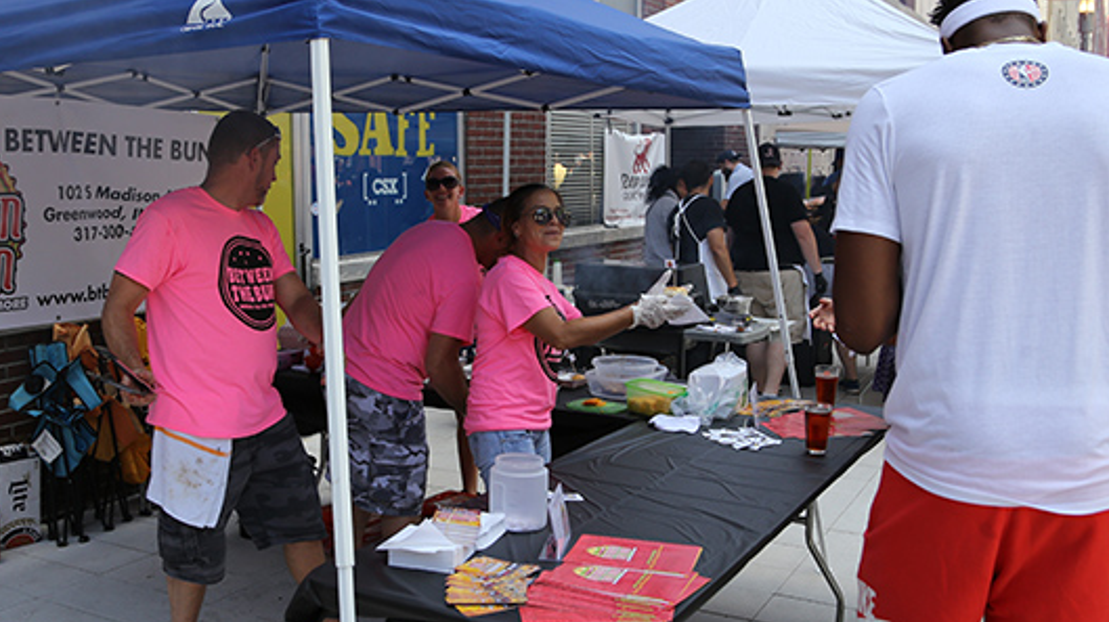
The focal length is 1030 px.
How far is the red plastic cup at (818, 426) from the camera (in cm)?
377.9
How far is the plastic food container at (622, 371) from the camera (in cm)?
492.6
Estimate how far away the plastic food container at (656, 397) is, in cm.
444.5
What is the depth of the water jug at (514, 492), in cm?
299.2
